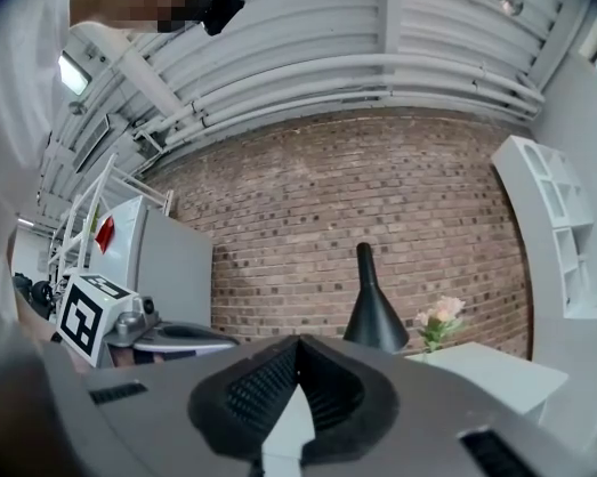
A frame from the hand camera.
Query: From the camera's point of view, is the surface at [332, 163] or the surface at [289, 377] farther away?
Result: the surface at [332, 163]
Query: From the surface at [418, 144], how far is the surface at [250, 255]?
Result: ~142.9 centimeters
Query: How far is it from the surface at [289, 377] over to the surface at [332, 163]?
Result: ~121.9 centimeters
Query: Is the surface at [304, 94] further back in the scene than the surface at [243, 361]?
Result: yes
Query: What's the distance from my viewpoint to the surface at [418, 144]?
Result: ~103.6 centimeters
